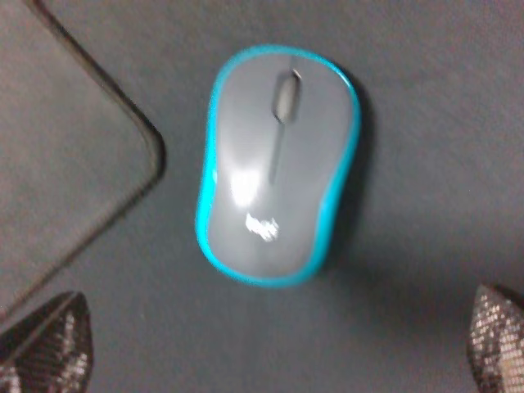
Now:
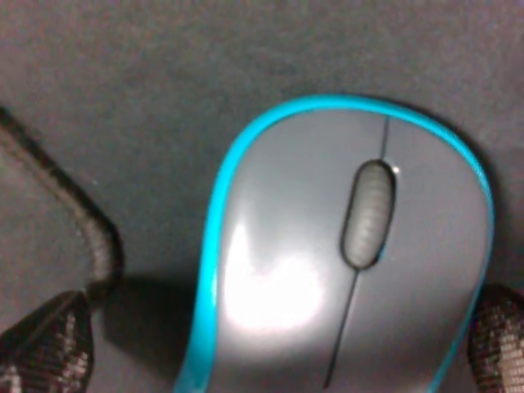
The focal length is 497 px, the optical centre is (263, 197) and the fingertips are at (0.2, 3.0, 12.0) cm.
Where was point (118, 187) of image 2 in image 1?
[163, 112]
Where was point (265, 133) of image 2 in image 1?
[234, 70]
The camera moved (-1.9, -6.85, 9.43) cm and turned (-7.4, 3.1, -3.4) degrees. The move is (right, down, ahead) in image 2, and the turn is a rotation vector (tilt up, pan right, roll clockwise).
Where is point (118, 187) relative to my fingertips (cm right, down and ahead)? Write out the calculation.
Same point in image 1: (163, 112)
Lens distortion: small
With the camera's turn undone = (163, 112) rotated by (7.4, -3.1, 3.4) degrees = (138, 36)
Disparity in y = 36 − 187 = -151 px
Pixels from centre = 36 − 197 = -161 px
Depth = (focal length × move down − pixels from centre × move ahead) ÷ disparity = (497 × (-6.85) − (-161) × 9.43) ÷ (-151) = (-3404.45 − (-1518.23)) ÷ (-151) = -1886.22 ÷ (-151) = 12.5 cm
Right of the camera = (x − centre x) × depth ÷ focal length = (118 − 263) × 12.5 ÷ 497 = -3.6 cm
Down from the camera = (y − centre y) × depth ÷ focal length = (187 − 197) × 12.5 ÷ 497 = -0.3 cm
Offset = (right, down, depth) − fingertips = (-3.6, -0.3, 12.5) − (0.2, 3.0, 12.0) = (-3.8, -3.3, 0.5) cm
Between the fingers? no
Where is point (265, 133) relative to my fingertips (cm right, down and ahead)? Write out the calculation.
Same point in image 1: (234, 70)
Lens distortion: small
With the camera's turn undone = (234, 70) rotated by (7.4, -3.1, 3.4) degrees = (215, -4)
Disparity in y = -4 − 133 = -137 px
Pixels from centre = -4 − 197 = -201 px
Depth = (focal length × move down − pixels from centre × move ahead) ÷ disparity = (497 × (-6.85) − (-201) × 9.43) ÷ (-137) = (-3404.45 − (-1895.43)) ÷ (-137) = -1509.02 ÷ (-137) = 11.0 cm
Right of the camera = (x − centre x) × depth ÷ focal length = (265 − 263) × 11.0 ÷ 497 = 0.0 cm
Down from the camera = (y − centre y) × depth ÷ focal length = (133 − 197) × 11.0 ÷ 497 = -1.4 cm
Offset = (right, down, depth) − fingertips = (0.0, -1.4, 11.0) − (0.2, 3.0, 12.0) = (-0.2, -4.4, -1.0) cm
Between the fingers? no
